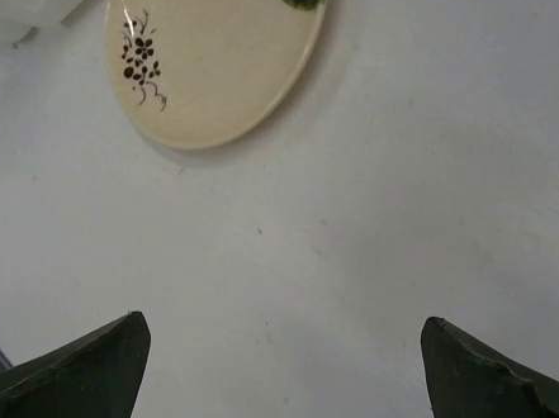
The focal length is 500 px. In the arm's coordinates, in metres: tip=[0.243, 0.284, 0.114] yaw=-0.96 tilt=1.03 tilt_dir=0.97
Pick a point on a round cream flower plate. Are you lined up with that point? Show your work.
Round cream flower plate: at (216, 44)
Spot straight below the gripper: (391, 317)
Error right in the picture: about -0.098 m
Error up in the picture: about 0.149 m
Picture right, in the arm's axes = (cos(yaw), sin(yaw)) = (cos(-0.96), sin(-0.96)) = (0.574, -0.819)
Picture up, in the arm's axes = (-sin(yaw), cos(yaw)) = (0.819, 0.574)
Move = error right * picture right + error up * picture up = -0.098 * (0.574, -0.819) + 0.149 * (0.819, 0.574) = (0.066, 0.166) m
New position = tip + move = (0.243, 0.284) + (0.066, 0.166) = (0.309, 0.450) m
Distance to move = sqrt(0.066^2 + 0.166^2) = 0.179 m
Lined up (within 0.02 m)? 0.179 >= 0.02, so no
